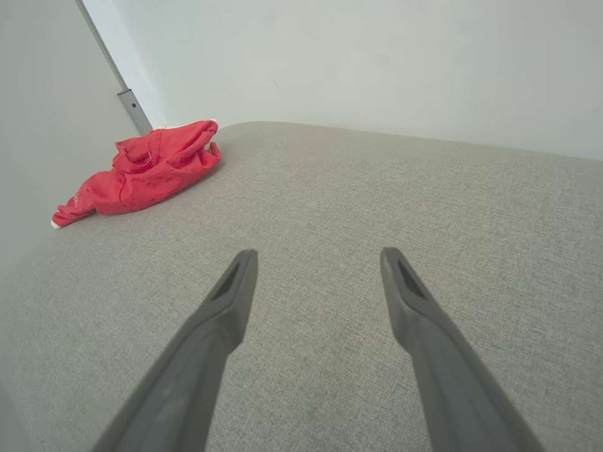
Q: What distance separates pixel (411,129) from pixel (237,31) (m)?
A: 0.430 meters.
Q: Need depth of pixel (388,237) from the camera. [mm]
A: 248 millimeters.
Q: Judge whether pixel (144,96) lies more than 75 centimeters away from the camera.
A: Yes.
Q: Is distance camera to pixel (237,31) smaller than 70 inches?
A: Yes.
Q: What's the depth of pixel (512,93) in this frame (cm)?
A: 43.1 centimeters.
